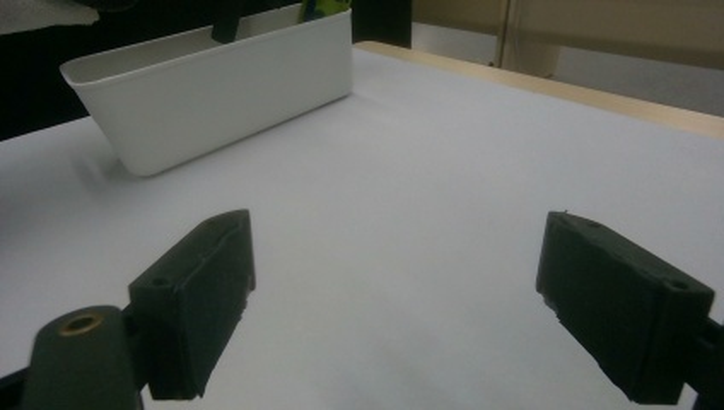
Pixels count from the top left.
the white bin size along longest axis: 25.5 centimetres.
camera depth of the white bin: 32.5 centimetres.
